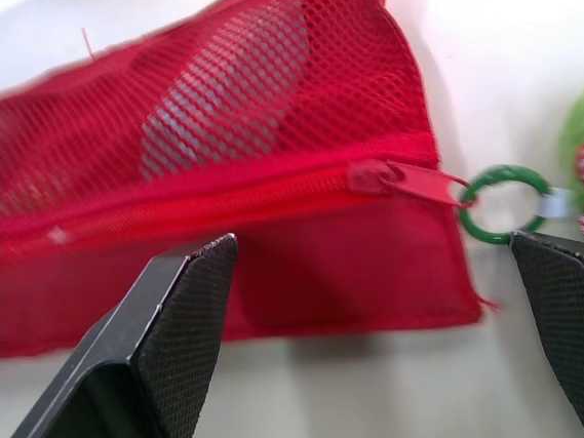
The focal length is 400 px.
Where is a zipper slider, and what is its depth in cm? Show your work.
Position in the image: (373, 175)
Edges: (348, 172), (448, 188)
Size in pixels = √((448 - 348)² + (188 - 172)²) = 101 px
Physical size ≈ 2.5 cm
Depth = focal length × physical size / size in pixels = 400 × 2.5 / 101 = 9.9 cm
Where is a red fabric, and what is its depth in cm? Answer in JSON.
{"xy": [224, 122], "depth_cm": 12.9}
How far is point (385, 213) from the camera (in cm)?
9.8
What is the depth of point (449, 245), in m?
0.097
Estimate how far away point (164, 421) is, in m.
0.061
